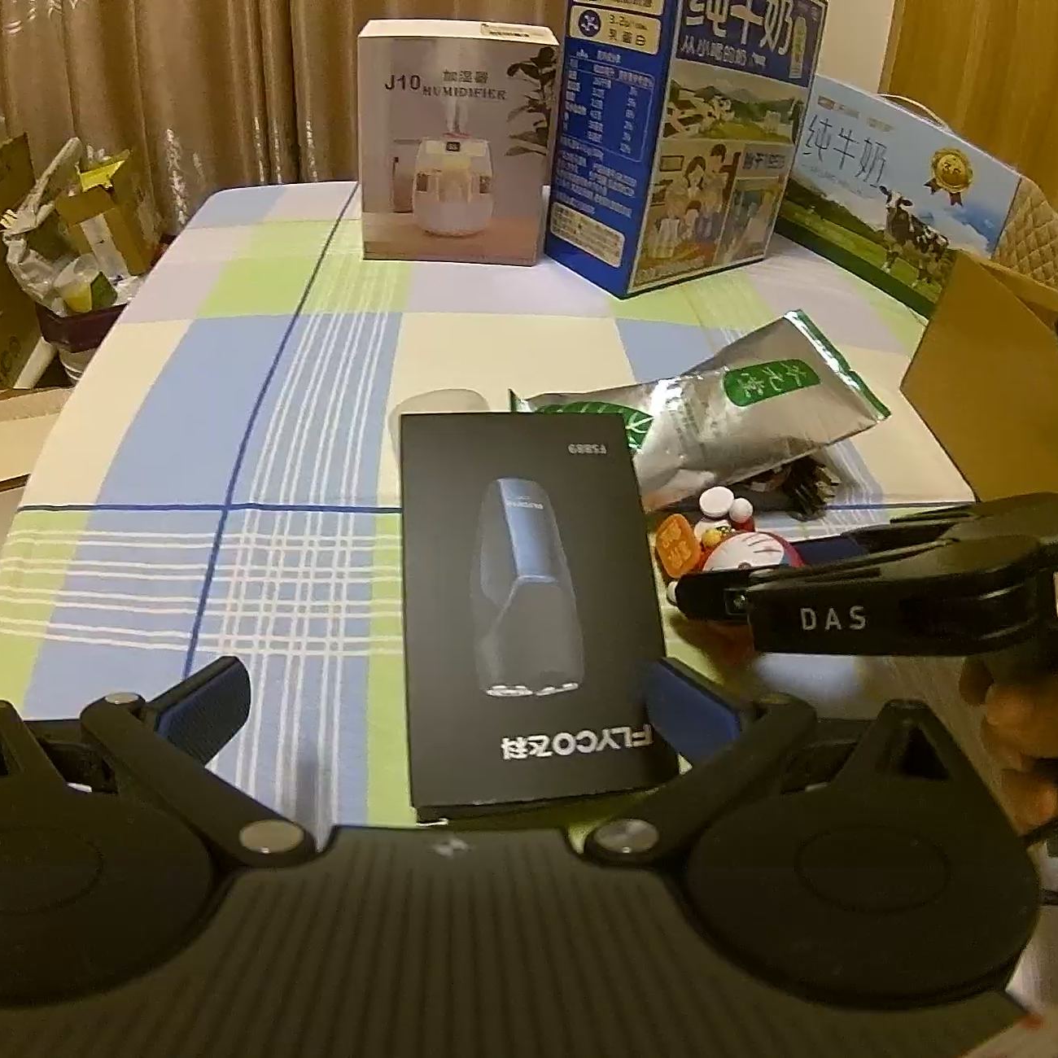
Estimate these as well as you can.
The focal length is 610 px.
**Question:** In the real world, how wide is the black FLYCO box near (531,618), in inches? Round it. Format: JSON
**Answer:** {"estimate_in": 3}

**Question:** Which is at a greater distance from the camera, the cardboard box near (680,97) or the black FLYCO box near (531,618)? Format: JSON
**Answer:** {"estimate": "cardboard box"}

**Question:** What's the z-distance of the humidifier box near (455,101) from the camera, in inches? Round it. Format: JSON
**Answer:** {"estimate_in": 13}

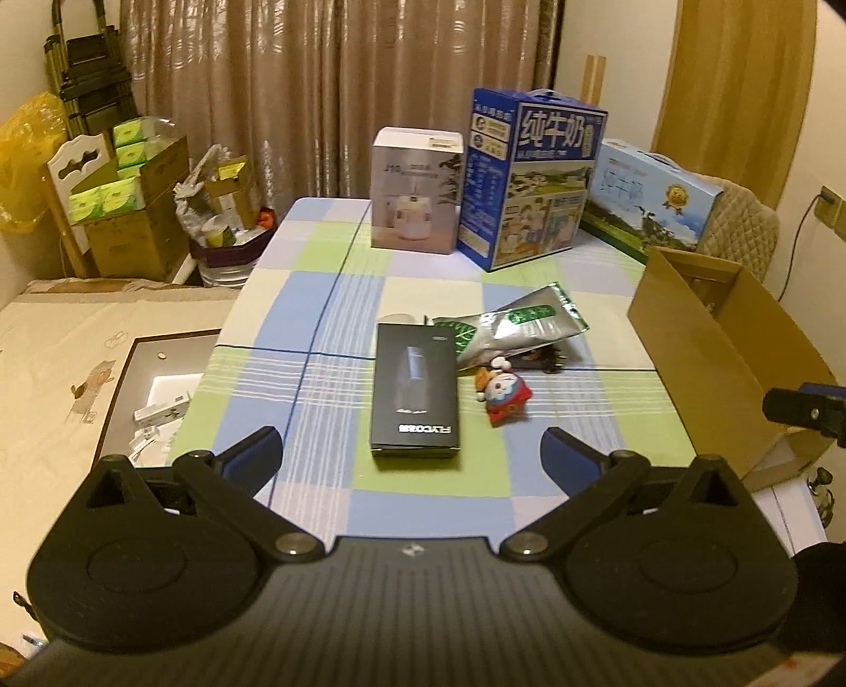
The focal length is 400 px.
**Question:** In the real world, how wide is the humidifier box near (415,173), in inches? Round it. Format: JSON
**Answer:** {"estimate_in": 5}

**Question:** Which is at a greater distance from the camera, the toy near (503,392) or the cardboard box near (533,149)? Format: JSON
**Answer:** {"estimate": "cardboard box"}

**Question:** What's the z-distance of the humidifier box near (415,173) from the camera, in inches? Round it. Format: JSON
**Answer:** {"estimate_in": 22}

